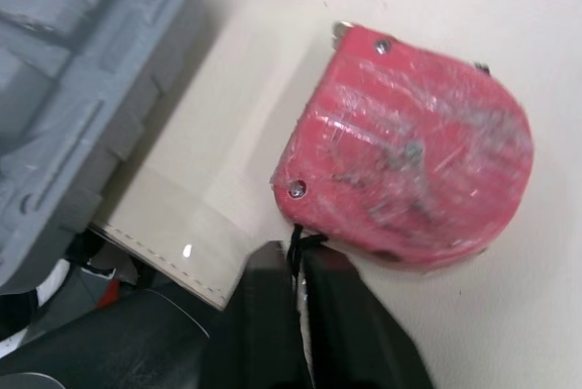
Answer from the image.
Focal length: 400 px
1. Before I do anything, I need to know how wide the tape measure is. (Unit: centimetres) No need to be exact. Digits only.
5
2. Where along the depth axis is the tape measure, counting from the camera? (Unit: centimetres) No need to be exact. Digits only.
9
